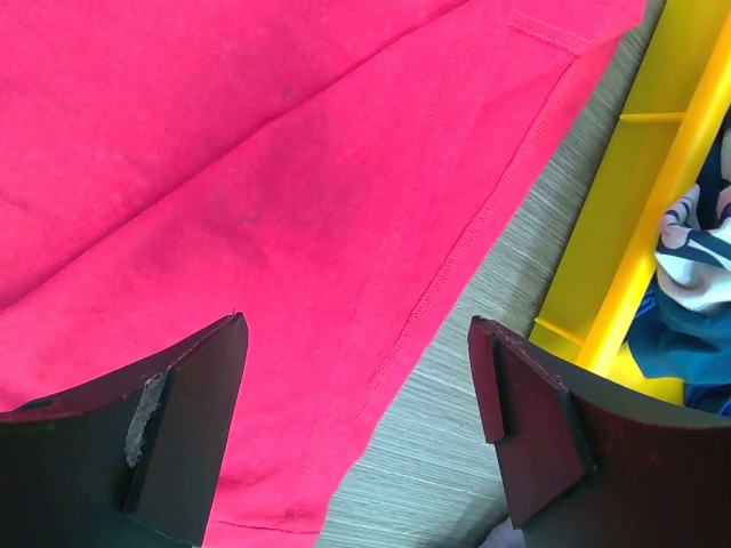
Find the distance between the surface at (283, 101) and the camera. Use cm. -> 19.3 centimetres
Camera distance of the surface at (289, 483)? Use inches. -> 9.7 inches
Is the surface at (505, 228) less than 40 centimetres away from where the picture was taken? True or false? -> true
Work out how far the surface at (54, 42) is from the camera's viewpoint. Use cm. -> 15.9 centimetres
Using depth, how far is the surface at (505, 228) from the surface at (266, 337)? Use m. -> 0.144 metres
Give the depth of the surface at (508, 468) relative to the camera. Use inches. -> 4.6 inches
